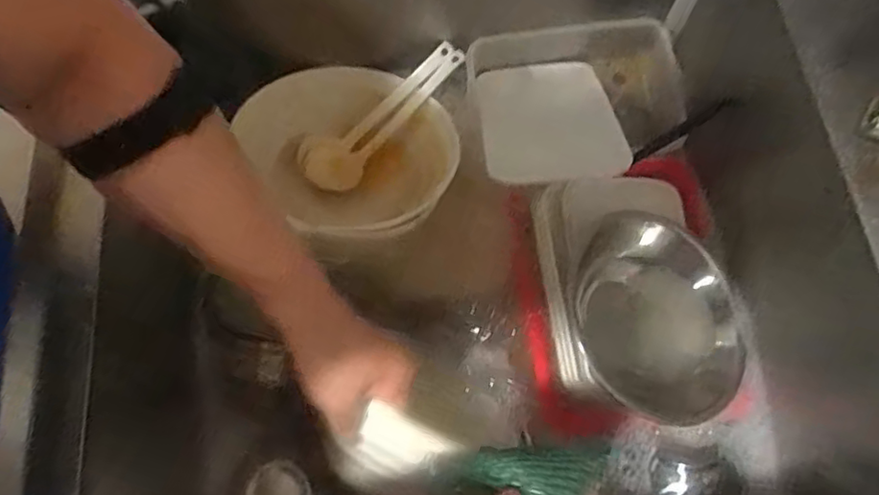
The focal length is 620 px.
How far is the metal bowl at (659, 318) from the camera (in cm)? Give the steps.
Opposite edges: (660, 216), (660, 423)
Actual size across the line of sight ≈ 19.0 cm
Size in the image = 423 − 216 = 207 px
Distance from the camera = focal length × actual size / size in the image = 620 × 19.0 / 207 = 56.9 cm
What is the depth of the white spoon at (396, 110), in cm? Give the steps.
Opposite edges: (300, 169), (465, 54)
Actual size across the line of sight ≈ 21.9 cm
Size in the image = √((465 − 300)² + (169 − 54)²) = 201 px
Distance from the camera = focal length × actual size / size in the image = 620 × 21.9 / 201 = 67.6 cm
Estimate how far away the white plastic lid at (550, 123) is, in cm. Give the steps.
Opposite edges: (479, 132), (623, 132)
Actual size across the line of sight ≈ 14.9 cm
Size in the image = 623 − 479 = 144 px
Distance from the camera = focal length × actual size / size in the image = 620 × 14.9 / 144 = 64.2 cm
